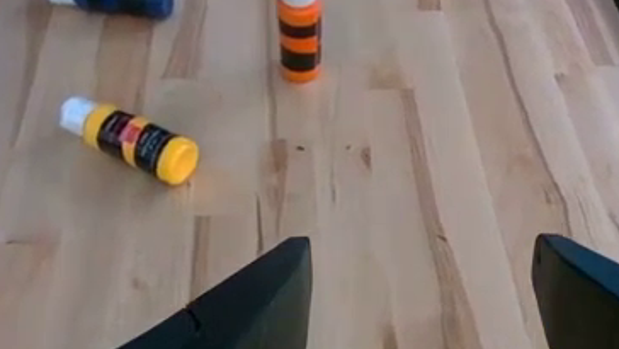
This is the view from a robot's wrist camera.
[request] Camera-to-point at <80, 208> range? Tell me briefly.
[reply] Roughly 411 millimeters from the viewpoint.
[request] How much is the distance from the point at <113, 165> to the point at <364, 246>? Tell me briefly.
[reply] Around 194 millimeters, point to point.
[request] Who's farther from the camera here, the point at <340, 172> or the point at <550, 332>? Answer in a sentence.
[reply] That would be the point at <340, 172>.
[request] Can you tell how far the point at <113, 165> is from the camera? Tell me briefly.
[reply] Estimated at 430 millimeters.
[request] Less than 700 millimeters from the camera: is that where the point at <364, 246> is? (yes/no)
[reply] yes
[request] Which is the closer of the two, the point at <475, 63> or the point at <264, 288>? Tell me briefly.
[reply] The point at <264, 288>, it seems.
